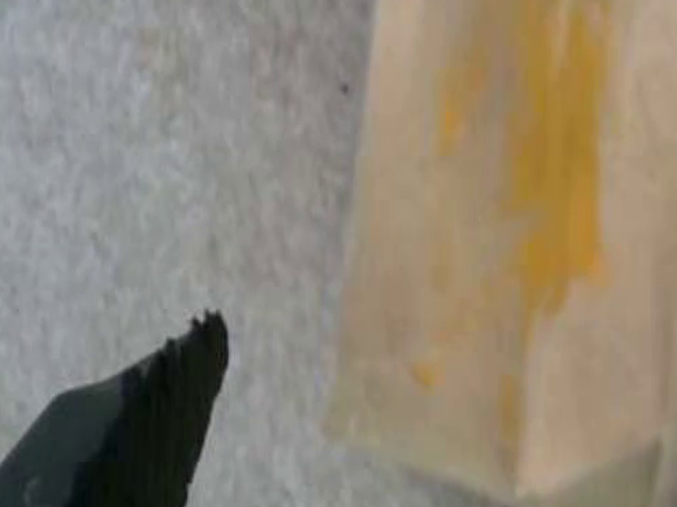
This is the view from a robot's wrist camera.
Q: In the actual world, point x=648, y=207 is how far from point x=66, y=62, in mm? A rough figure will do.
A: 245
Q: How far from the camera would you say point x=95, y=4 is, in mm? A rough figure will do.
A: 289
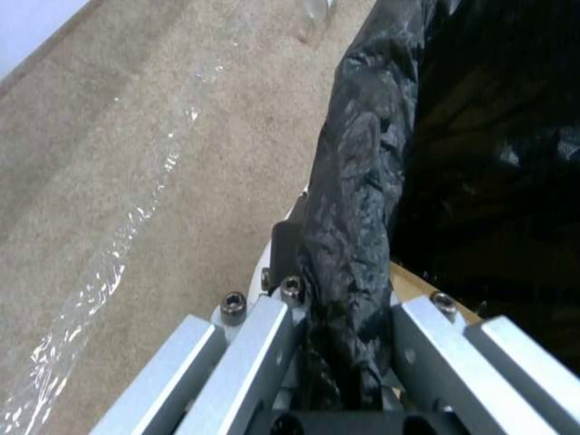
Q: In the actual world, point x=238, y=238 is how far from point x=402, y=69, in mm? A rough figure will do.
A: 372
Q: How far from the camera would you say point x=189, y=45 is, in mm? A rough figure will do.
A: 586
